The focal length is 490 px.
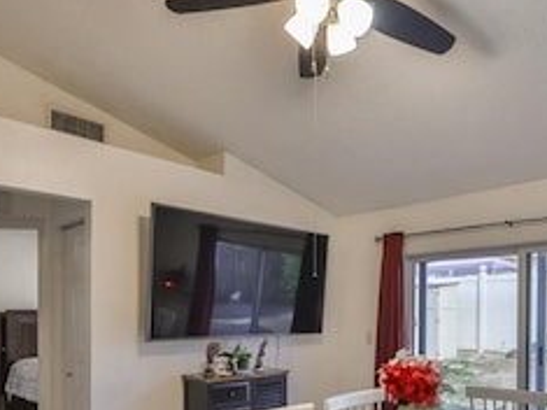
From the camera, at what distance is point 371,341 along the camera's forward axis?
421 centimetres

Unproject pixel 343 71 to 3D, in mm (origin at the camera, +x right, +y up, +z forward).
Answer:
(445, 689, 2909)

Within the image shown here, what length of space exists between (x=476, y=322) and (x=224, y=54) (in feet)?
8.59

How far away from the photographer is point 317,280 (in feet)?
14.0

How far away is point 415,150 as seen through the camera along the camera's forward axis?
132 inches

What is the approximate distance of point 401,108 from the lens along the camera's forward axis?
9.93ft

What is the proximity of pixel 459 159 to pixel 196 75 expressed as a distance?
5.68 feet

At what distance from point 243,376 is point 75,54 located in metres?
2.26

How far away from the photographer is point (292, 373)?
13.6 ft

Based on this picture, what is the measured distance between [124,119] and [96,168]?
2.01ft

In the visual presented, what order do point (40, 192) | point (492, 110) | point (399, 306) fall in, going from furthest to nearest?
point (399, 306) → point (40, 192) → point (492, 110)

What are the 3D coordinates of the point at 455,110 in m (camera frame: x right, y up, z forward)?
(1.10, 0.52, 2.89)

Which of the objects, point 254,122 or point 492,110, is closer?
point 492,110

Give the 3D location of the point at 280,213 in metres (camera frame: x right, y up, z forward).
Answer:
(0.13, -0.12, 4.30)

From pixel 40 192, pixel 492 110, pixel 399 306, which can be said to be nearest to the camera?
pixel 492 110

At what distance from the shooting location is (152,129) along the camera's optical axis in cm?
403

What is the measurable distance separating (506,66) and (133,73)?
2.19 m

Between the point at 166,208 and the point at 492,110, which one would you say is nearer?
the point at 492,110

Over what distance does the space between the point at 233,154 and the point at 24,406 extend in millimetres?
3963

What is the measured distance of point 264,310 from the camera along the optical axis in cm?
394

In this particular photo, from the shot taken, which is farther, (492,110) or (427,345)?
(427,345)

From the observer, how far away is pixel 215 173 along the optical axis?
405cm

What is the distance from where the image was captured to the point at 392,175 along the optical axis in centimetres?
373
